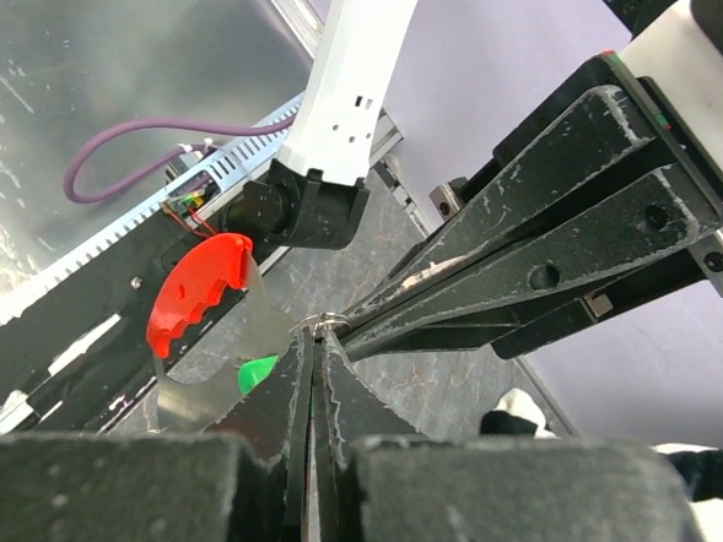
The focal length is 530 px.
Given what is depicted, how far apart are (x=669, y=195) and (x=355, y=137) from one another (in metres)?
0.301

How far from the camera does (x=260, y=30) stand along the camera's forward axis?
0.635 meters

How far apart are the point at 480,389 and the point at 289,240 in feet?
1.356

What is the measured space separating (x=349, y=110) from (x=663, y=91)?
0.909 ft

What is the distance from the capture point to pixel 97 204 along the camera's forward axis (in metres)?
0.450

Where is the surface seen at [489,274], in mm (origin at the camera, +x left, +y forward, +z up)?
(-40, 171, -1)

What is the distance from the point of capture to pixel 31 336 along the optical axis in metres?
0.388

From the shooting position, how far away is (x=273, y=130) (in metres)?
0.499

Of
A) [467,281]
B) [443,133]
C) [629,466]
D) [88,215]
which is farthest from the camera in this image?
[443,133]

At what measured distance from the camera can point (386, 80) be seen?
1.356ft

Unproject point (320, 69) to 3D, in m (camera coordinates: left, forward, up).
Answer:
(0.032, 0.405, 0.154)

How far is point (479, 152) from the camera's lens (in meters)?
0.720

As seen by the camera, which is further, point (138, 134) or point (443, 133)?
point (443, 133)

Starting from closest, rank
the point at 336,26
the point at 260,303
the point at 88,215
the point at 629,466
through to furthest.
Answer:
the point at 629,466 → the point at 260,303 → the point at 336,26 → the point at 88,215

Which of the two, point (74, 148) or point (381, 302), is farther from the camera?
point (74, 148)

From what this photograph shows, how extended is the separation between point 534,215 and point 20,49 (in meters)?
0.477

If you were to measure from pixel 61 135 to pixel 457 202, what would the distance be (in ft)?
1.248

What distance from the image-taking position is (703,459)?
2.066 ft

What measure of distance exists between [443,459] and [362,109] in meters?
0.404

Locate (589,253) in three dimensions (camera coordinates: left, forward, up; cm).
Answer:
(-6.6, 16.0, 0.5)

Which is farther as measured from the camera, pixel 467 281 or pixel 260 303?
pixel 260 303

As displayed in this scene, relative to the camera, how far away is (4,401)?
1.200ft

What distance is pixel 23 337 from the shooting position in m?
0.385
